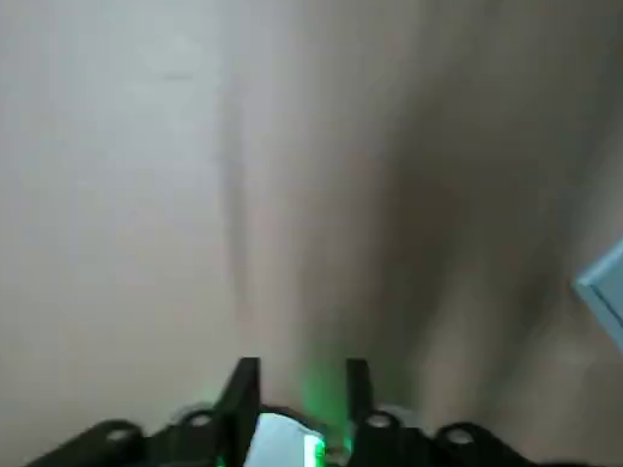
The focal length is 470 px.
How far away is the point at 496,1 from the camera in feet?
1.197

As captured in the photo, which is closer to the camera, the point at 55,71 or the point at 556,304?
the point at 55,71

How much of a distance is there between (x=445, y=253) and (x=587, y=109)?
0.657ft

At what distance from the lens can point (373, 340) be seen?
598mm

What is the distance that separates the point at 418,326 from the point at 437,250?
121 millimetres

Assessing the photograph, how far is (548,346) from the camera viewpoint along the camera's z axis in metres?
0.611

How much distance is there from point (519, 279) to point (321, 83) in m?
0.335

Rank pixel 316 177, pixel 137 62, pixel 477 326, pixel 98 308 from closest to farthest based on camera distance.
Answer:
pixel 137 62
pixel 316 177
pixel 98 308
pixel 477 326

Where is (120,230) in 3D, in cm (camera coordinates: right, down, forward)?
(-19.7, -0.3, 48.6)

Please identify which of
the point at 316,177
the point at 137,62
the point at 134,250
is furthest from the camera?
the point at 134,250

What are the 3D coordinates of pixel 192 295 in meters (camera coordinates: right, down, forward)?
(-0.138, 0.072, 0.545)

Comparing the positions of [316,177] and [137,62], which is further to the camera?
[316,177]

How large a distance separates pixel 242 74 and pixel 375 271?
0.260 meters

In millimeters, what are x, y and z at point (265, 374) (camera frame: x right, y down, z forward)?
(-62, 189, 628)

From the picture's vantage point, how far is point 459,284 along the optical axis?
0.547 m

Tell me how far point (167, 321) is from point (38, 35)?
333 millimetres

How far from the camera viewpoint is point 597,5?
14.68 inches

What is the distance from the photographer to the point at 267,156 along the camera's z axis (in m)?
0.442

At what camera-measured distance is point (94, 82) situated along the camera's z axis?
0.392m

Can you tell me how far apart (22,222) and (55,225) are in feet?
0.101

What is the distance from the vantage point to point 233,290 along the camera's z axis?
1.786 feet

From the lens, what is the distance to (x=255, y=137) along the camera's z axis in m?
0.429

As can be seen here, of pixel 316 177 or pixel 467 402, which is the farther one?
pixel 467 402
